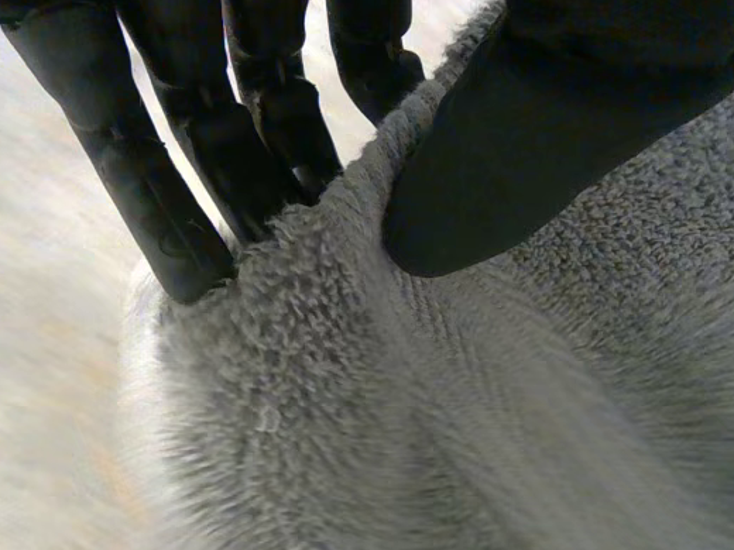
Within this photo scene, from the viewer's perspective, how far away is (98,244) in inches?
24.31

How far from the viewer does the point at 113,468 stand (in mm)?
534

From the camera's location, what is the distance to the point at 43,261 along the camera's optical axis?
612 millimetres

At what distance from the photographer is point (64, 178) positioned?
647mm

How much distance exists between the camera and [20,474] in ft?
1.753

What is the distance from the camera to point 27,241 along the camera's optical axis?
2.037ft

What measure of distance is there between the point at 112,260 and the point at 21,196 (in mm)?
147

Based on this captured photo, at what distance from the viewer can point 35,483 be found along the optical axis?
53.1 centimetres

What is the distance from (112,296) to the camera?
596 millimetres

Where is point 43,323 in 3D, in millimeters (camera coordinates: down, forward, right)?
(53, 588, -355)

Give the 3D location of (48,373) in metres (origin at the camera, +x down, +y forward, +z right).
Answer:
(0.104, 0.569, -0.339)

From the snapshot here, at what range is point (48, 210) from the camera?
633 millimetres

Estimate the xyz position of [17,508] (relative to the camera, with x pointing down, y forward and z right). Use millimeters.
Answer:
(232, 523, -347)
